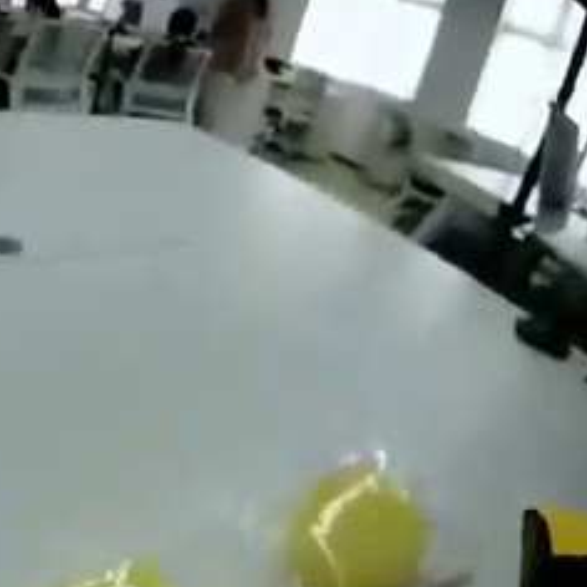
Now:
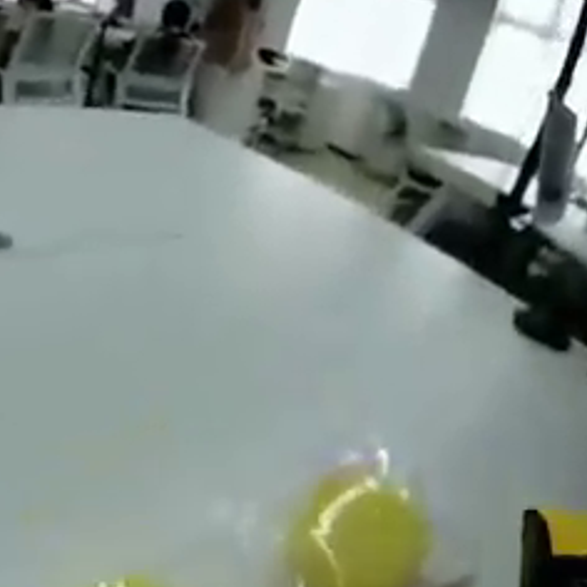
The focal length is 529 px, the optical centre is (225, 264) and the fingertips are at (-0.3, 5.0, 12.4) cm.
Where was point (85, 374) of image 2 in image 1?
[92, 375]
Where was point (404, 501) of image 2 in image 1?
[403, 500]
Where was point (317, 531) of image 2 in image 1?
[316, 529]
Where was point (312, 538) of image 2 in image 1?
[311, 536]
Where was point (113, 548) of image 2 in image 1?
[115, 541]
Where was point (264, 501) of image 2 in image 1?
[264, 500]
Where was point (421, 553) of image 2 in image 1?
[419, 550]
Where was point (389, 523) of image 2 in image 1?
[388, 522]
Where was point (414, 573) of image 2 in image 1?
[412, 570]
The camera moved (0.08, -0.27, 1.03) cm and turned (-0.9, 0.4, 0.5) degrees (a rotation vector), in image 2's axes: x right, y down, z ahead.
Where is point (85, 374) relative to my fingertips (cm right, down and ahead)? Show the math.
In image 1: (92, 375)
Lens distortion: small
Without the rotation = (92, 375) rotated by (0.9, -0.4, -0.5) degrees = (89, 368)
Shift in y = 368 - 374 = -6 px, too small to triangulate
Depth by eye ≈ 37.0 cm
Right of the camera ≈ -10.2 cm
Down from the camera ≈ 8.0 cm
Offset = (right, down, depth) - fingertips = (-10.2, 8.0, 37.0) - (-0.3, 5.0, 12.4) = (-9.9, 3.0, 24.6) cm
If I closed now, would that point be between the fingertips? no
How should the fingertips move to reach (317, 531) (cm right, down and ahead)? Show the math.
In image 1: (316, 529)
Lens distortion: too large to triangulate
Depth by eye ≈ 24.7 cm
Right of the camera ≈ 4.7 cm
Down from the camera ≈ 13.8 cm
Offset = (right, down, depth) - fingertips = (4.7, 13.8, 24.7) - (-0.3, 5.0, 12.4) = (5.0, 8.8, 12.3) cm
If I closed now, would that point be between the fingertips? no
